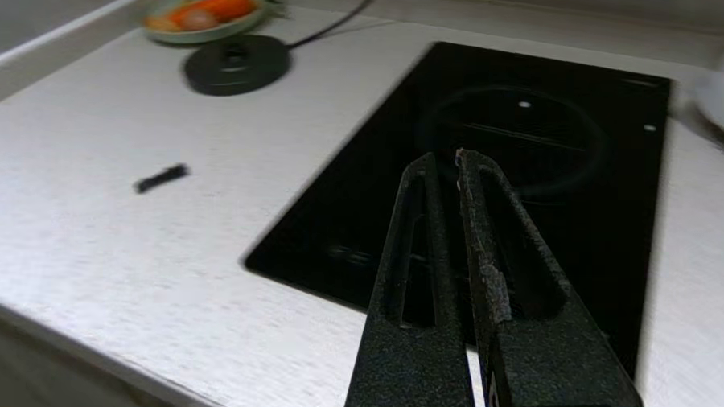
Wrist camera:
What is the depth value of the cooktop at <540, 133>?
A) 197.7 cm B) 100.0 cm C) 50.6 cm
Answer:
C
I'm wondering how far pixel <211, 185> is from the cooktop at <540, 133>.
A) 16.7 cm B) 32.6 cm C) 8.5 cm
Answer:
B
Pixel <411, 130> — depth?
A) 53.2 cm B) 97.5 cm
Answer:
A
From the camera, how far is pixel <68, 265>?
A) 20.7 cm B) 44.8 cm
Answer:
B
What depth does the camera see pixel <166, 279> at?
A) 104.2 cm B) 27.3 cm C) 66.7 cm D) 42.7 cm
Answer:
D
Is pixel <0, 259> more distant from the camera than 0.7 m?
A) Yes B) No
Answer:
B
